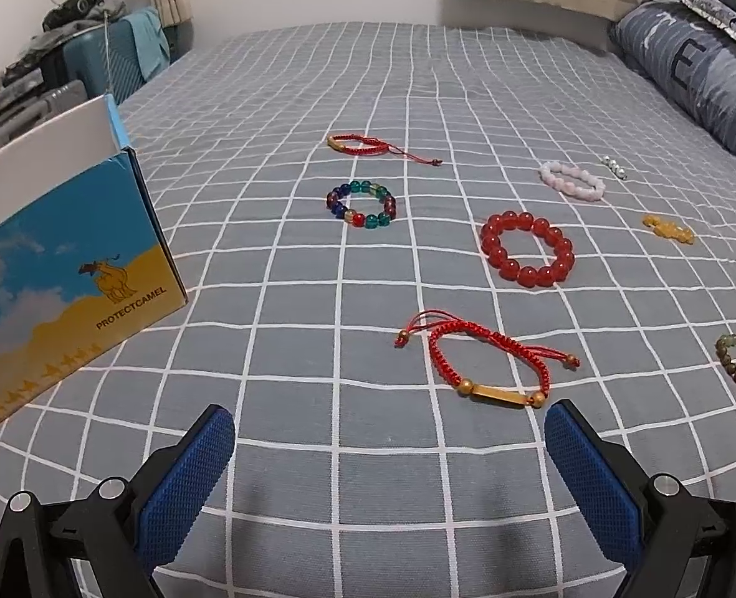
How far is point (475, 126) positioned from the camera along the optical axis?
1.542ft

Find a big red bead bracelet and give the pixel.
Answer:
(526, 250)

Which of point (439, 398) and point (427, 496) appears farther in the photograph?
point (439, 398)

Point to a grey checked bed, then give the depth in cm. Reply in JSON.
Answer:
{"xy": [392, 487], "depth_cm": 15.7}

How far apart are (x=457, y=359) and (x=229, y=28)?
4.387ft

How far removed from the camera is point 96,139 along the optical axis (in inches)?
11.88

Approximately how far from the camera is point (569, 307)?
0.23 meters

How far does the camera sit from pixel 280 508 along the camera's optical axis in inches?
5.92

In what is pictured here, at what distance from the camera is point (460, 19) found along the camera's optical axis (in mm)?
954

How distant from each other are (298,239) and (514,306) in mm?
161

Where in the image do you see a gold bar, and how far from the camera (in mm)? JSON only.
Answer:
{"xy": [499, 395], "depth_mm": 183}

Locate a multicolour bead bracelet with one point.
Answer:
(361, 204)

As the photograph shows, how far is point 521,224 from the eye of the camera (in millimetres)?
287

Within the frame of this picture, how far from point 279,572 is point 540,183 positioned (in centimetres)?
37.9

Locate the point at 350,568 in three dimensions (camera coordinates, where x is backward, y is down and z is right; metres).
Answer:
(-0.133, 0.114, -0.009)

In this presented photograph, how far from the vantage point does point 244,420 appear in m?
0.18

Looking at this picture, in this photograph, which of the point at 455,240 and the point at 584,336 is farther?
the point at 455,240

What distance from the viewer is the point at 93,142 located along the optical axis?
30.1cm

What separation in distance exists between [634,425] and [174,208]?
40.0 centimetres

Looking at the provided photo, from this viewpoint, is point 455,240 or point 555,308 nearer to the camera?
point 555,308

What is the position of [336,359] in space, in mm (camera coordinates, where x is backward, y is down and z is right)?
(-204, 33, -17)
